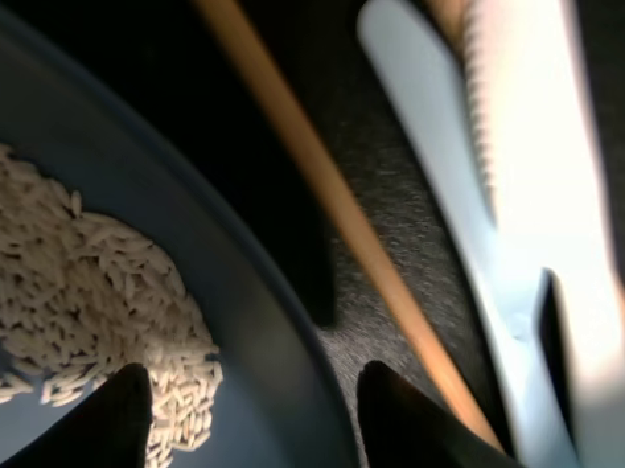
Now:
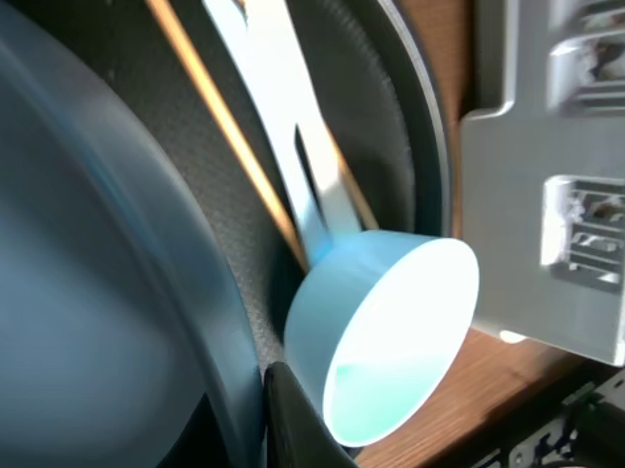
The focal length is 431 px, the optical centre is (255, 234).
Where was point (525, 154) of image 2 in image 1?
out of view
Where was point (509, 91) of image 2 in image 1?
out of view
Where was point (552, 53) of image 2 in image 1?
out of view
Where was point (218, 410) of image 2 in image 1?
on the gripper
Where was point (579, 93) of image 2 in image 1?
out of view
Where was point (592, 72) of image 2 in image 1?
out of view
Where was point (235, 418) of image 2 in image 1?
on the gripper
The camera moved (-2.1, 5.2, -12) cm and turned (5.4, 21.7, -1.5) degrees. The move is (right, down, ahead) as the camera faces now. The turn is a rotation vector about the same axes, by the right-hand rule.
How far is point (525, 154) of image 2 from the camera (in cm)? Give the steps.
Same point in image 1: out of view, so can't triangulate
Estimated depth ≈ 24.6 cm
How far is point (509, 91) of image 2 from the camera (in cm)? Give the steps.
Same point in image 1: out of view, so can't triangulate
Estimated depth ≈ 24.2 cm
